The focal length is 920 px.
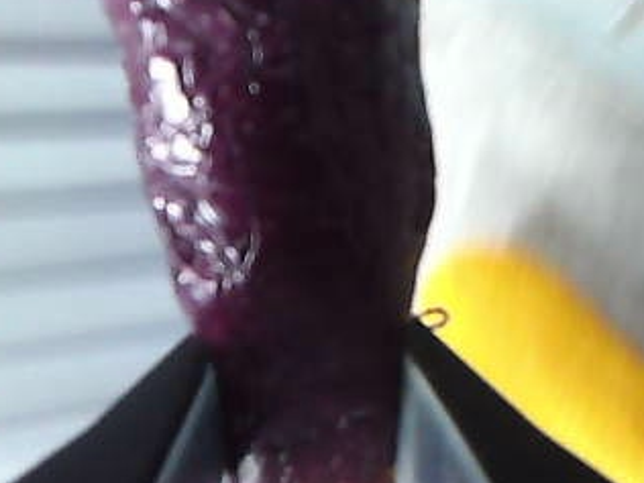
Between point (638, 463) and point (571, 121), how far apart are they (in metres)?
0.10

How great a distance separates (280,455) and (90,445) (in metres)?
0.03

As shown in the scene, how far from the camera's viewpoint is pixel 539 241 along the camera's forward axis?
0.976ft

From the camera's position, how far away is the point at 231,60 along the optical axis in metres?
0.09

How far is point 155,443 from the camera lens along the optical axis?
9.5cm

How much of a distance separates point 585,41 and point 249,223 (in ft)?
0.66

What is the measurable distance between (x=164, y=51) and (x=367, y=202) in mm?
28

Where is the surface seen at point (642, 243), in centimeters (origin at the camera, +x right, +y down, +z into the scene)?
(8.9, 0.0, 25.7)

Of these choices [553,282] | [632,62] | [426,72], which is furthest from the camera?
[426,72]

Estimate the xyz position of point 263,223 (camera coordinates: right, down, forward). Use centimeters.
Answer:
(-0.6, -0.2, 9.9)

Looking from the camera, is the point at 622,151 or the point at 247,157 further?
the point at 622,151

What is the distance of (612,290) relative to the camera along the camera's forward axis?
26.9 centimetres

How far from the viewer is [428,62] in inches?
13.68

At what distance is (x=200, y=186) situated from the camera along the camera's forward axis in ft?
0.32

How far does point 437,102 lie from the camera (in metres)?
0.34

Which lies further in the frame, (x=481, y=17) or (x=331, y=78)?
(x=481, y=17)

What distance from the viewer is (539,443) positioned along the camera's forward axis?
3.84 inches

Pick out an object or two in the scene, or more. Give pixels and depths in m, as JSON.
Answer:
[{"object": "eggplant", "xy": [259, 45], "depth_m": 0.087}]
